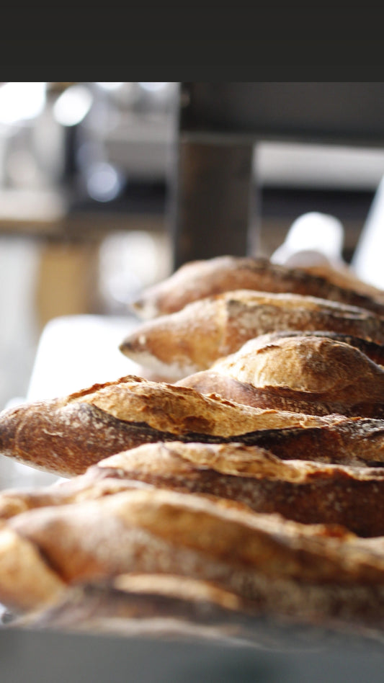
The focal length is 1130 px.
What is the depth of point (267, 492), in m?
0.68
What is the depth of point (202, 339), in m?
0.90
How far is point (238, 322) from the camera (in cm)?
89.4
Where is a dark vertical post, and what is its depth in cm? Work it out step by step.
Position in the image: (211, 199)
Edge pixels: (204, 258), (220, 140)
Size in pixels = √((220 - 204)² + (258 - 140)²) = 119 px
Real size ≈ 14.0 cm
Distance from the camera = focal length × real size / size in pixels = 1130 × 14.0 / 119 = 132.9 cm
